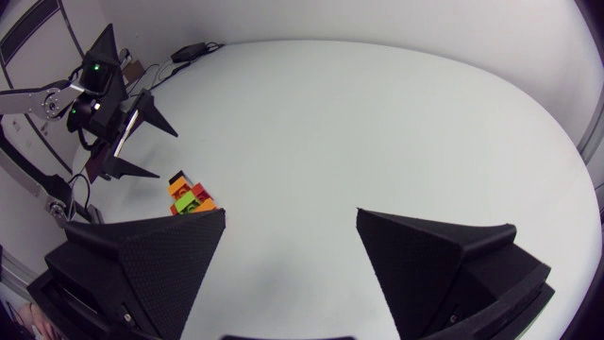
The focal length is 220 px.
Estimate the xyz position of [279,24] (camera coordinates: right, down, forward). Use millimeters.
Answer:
(-56, -540, 739)

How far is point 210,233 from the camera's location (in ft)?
0.31

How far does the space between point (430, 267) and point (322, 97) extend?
431mm

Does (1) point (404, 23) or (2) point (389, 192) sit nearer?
(2) point (389, 192)

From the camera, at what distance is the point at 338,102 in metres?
0.43

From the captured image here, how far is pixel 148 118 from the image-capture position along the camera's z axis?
0.29 metres

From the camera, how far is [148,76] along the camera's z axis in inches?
42.43

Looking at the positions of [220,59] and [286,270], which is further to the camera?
[220,59]

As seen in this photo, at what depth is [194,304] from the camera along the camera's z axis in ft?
0.72

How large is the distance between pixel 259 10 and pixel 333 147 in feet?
2.39

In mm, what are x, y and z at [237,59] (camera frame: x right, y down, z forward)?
(-220, -388, 752)

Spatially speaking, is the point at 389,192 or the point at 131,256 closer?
the point at 131,256

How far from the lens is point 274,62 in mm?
636

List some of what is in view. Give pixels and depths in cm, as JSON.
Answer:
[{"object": "bricks", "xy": [189, 196], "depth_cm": 26.5}]

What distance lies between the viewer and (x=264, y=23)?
2.509 feet

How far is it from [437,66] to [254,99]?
0.51m

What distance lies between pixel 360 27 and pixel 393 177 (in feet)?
1.85

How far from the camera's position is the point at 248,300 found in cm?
21.8
